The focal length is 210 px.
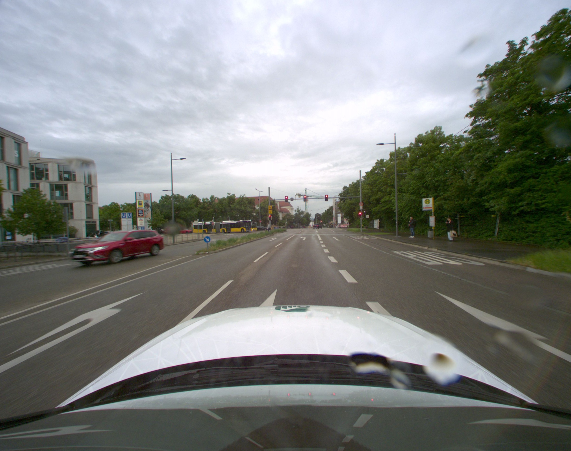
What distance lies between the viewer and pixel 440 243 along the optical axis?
13540mm

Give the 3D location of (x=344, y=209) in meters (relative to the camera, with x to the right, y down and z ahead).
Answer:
(17.07, -4.44, 66.72)

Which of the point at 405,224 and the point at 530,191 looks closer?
the point at 530,191

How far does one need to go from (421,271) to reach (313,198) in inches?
1152

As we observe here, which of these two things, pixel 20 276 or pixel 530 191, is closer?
pixel 20 276

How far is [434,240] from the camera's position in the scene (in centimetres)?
1578

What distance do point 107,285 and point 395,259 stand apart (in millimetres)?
10102

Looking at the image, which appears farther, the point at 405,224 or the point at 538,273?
the point at 405,224

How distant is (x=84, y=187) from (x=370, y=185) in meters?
60.6

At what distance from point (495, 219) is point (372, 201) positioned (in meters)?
19.8

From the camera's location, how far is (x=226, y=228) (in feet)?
180

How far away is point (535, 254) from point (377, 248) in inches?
271

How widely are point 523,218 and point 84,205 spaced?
68.4 m

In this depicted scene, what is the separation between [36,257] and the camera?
536 inches

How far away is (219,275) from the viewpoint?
6513mm

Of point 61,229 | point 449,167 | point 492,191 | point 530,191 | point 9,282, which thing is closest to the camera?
point 9,282

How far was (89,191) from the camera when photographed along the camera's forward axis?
49.8 m

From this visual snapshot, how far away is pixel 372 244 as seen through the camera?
1581 centimetres

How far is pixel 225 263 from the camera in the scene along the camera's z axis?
8.75 metres

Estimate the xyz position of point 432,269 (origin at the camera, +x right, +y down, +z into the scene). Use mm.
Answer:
(4876, 1506, 7258)

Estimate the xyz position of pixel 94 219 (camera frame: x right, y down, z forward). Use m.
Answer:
(-45.91, -1.00, 50.39)

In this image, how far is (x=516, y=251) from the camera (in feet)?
31.1

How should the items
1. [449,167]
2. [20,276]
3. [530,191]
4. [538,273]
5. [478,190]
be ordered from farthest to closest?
1. [449,167]
2. [478,190]
3. [530,191]
4. [20,276]
5. [538,273]
